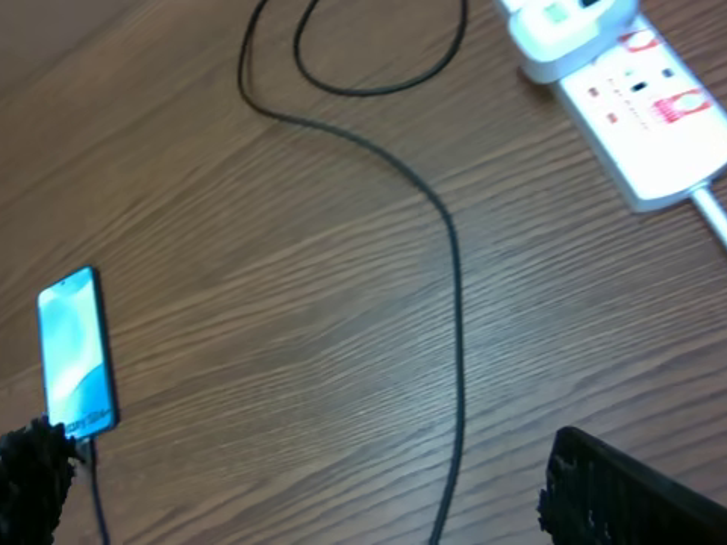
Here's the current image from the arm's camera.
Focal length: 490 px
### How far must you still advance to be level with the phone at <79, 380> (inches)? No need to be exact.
11 inches

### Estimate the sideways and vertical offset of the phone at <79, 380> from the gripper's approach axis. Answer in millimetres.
left by 212 millimetres; down by 203 millimetres

